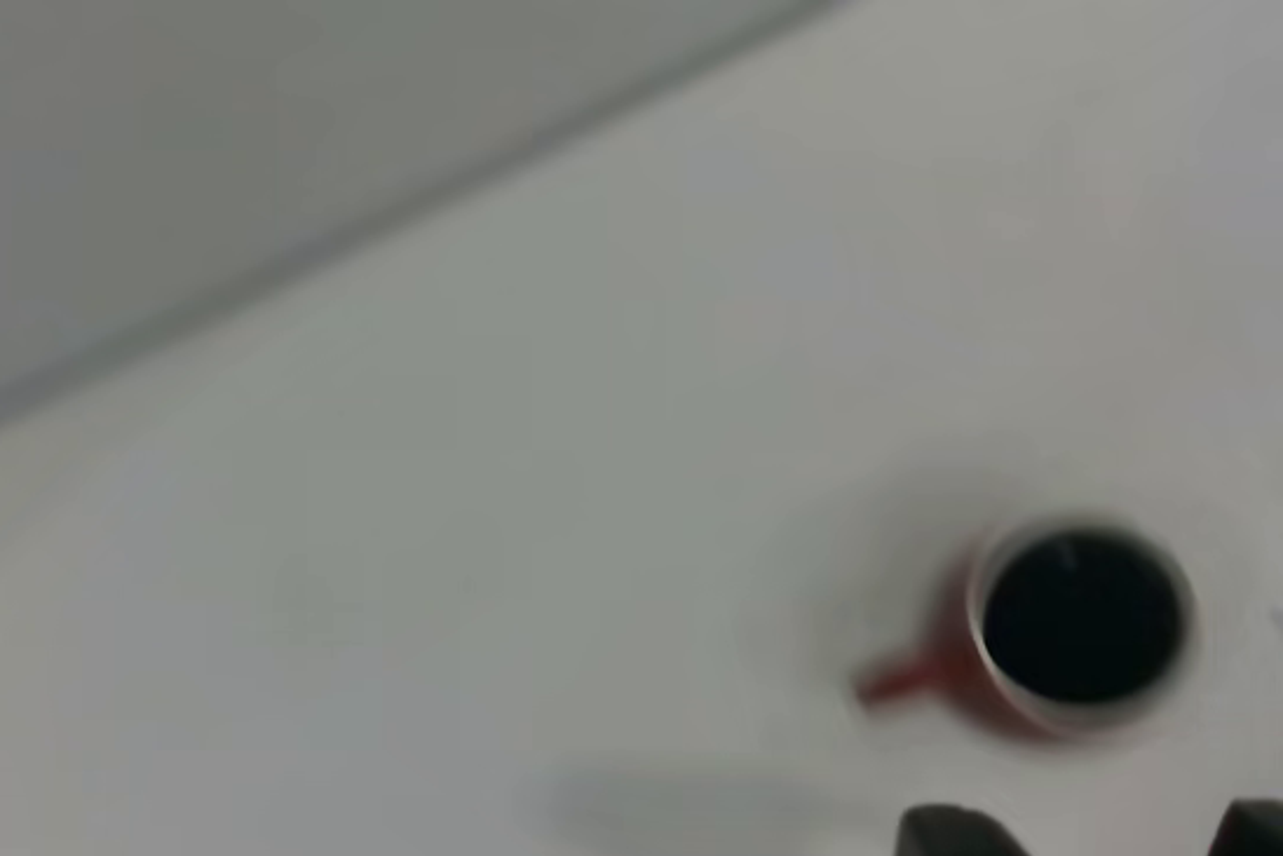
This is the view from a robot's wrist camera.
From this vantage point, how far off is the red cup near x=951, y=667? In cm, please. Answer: 58.8
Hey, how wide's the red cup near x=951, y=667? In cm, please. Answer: 10.2
